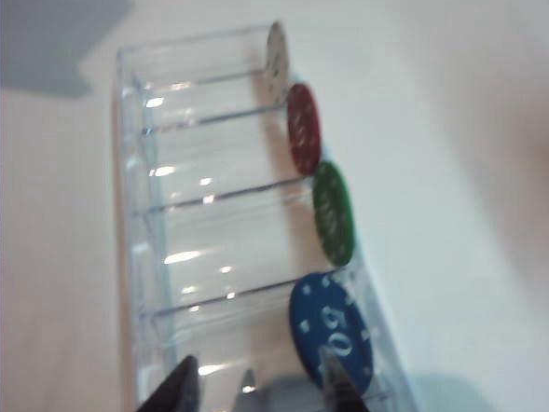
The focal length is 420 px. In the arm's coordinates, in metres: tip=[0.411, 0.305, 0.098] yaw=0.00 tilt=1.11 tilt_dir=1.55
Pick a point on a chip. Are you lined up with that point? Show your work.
Chip: pixel (330, 332)
Where the gripper would land if lowered straight down: (266, 387)
Error right in the picture ≈ 0.018 m
Error up in the picture ≈ 0.010 m
Picture right, in the arm's axes = (cos(yaw), sin(yaw)) = (cos(0.00), sin(0.00)) = (1.000, 0.000)
Picture up, in the arm's axes = (-sin(yaw), cos(yaw)) = (0.000, 1.000)
Move = error right * picture right + error up * picture up = 0.018 * (1.000, 0.000) + 0.010 * (0.000, 1.000) = (0.018, 0.010) m
Goal = tip + move = (0.411, 0.305) + (0.018, 0.010) = (0.429, 0.315) m
Distance to move = sqrt(0.018^2 + 0.010^2) = 0.021 m
Lined up (within 0.02 m)? 0.021 >= 0.02, so no
